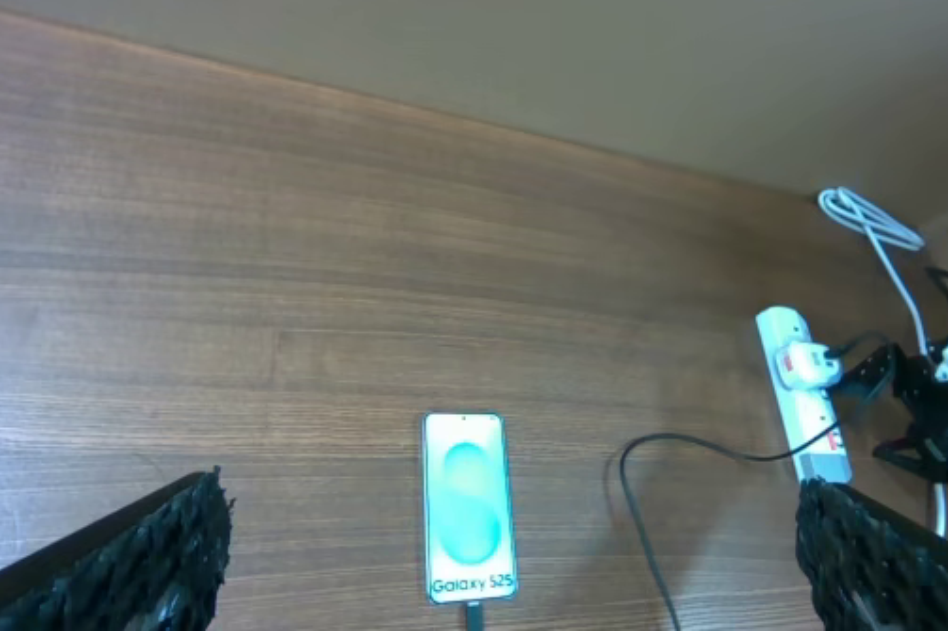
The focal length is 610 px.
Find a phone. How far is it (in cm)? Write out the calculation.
Location: (468, 488)
Edges: (425, 508), (510, 505)
Size in the image = sqrt((510 - 425)^2 + (508 - 505)^2) = 85 px
Physical size ≈ 6.9 cm
Depth = focal length * physical size / size in the image = 610 * 6.9 / 85 = 49.5 cm
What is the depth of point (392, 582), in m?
0.45
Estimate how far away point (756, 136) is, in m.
0.78
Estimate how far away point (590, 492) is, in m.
0.54
